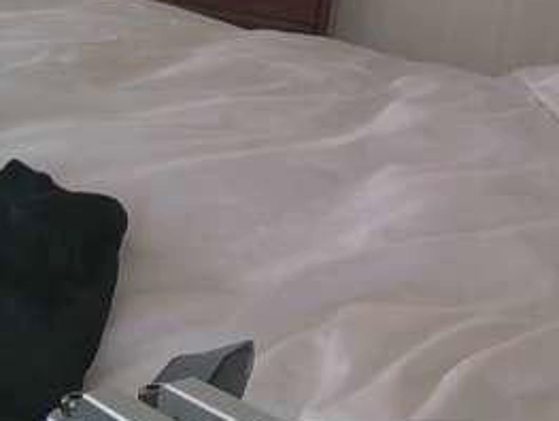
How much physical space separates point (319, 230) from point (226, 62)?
56.5 cm

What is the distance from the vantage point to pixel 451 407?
0.36 meters

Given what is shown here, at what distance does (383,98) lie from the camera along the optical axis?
3.497ft

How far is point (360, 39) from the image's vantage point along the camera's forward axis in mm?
3545

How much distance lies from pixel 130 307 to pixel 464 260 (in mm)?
225

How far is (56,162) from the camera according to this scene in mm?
637

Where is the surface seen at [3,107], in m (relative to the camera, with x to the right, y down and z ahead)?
(-0.232, -0.089, 0.749)

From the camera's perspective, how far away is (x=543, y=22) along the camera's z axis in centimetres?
340.5

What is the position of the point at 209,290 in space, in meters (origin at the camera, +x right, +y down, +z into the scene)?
(-0.039, 0.045, 0.494)

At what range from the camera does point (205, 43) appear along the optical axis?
1.27 meters

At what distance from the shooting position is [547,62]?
11.241 ft

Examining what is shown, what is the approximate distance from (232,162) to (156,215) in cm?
12.7

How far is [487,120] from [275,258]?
0.53 meters

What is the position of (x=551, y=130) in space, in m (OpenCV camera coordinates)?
(0.348, -0.102, 1.029)

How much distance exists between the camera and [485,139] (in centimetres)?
89.0

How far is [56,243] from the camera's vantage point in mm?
466
